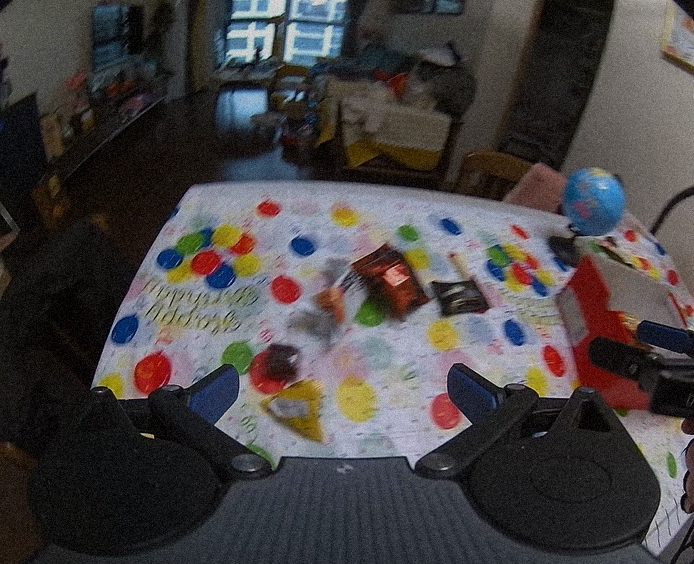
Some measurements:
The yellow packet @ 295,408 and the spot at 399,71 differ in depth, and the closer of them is the yellow packet @ 295,408.
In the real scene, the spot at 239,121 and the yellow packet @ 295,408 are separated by 325.6cm, point to point.
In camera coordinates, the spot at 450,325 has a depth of 40.0cm.
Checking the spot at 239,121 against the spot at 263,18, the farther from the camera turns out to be the spot at 263,18.
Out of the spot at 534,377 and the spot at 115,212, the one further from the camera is the spot at 115,212.
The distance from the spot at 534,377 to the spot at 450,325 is 13.5cm.
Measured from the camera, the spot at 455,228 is 56.5cm away.
